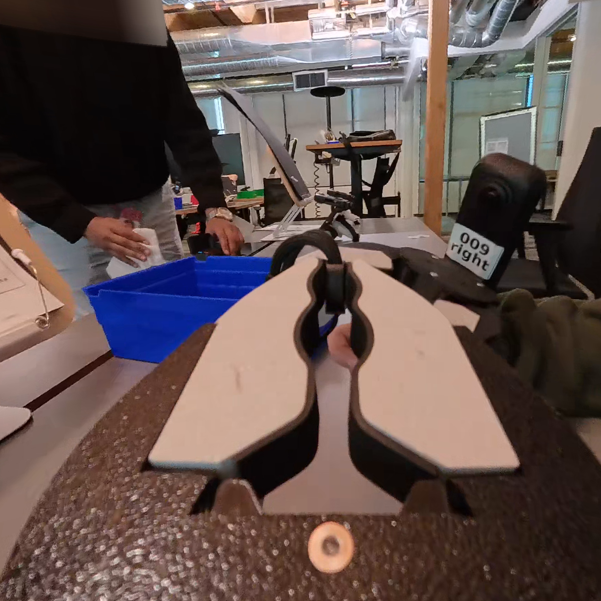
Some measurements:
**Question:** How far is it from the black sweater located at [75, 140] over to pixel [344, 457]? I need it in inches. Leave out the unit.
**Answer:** 33.8

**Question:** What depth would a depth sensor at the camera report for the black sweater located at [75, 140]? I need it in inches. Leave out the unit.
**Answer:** 32.3

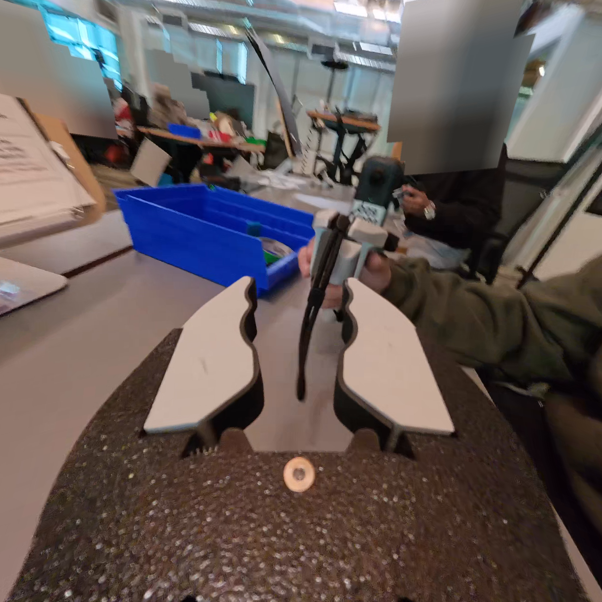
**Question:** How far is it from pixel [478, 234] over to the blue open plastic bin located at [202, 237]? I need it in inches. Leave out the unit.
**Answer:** 42.8

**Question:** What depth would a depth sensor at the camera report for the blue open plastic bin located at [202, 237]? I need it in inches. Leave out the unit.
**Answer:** 14.7

